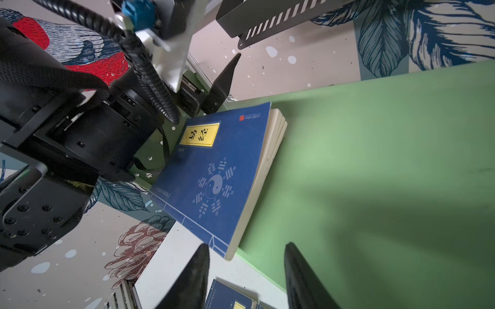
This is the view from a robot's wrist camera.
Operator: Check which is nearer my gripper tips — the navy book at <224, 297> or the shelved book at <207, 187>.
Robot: The shelved book.
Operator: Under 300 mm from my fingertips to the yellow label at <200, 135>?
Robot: Yes.
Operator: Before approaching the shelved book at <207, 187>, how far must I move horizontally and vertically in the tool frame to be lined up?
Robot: Left 40 mm, down 27 mm.
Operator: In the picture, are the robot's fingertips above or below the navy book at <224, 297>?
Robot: Above.
